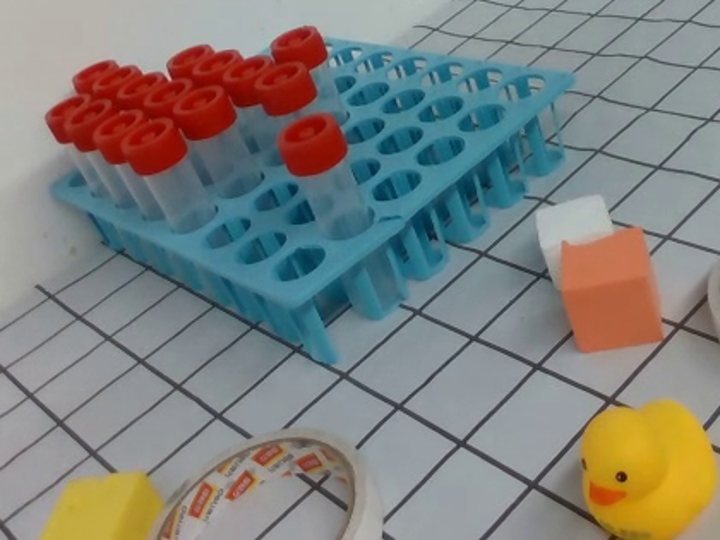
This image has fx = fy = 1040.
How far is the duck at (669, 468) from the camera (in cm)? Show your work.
Actual size ≈ 4.6 cm
Edges: (583, 476), (716, 465)
Size in pixels = √((716 − 583)² + (476 − 465)²) = 133 px
Distance = focal length × actual size ÷ size in pixels = 1040 × 4.6 ÷ 133 = 36.0 cm
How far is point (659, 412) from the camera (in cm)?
36.1
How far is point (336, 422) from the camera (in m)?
0.446
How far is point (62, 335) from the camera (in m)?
0.583
